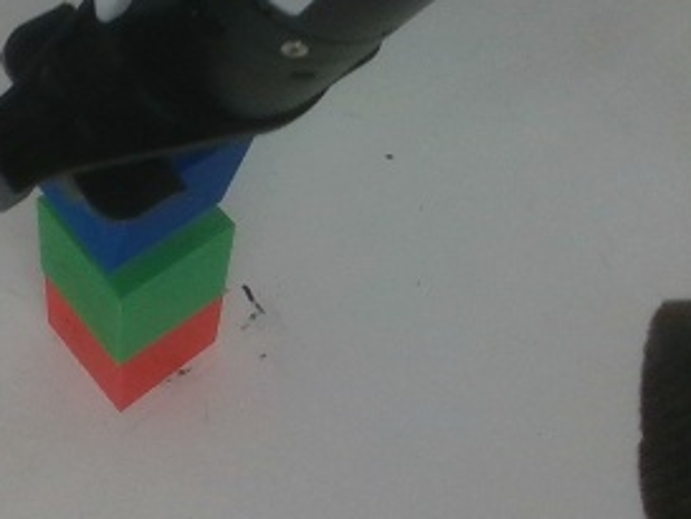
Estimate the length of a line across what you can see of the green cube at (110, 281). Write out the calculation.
Real span ≈ 6.7 cm
Opposite edges: (49, 278), (224, 288)
Span in the image = √((224 - 49)² + (288 - 278)²) = 175 px
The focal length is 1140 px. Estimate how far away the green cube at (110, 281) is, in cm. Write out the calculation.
Depth = focal length · real span / span in the image = 1140 · 6.7 / 175 = 43.6 cm
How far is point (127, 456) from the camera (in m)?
0.460
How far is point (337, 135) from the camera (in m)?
0.569
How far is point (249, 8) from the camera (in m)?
0.240
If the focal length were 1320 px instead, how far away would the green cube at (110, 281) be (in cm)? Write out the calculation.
Depth = focal length · real span / span in the image = 1320 · 6.7 / 175 = 50.5 cm
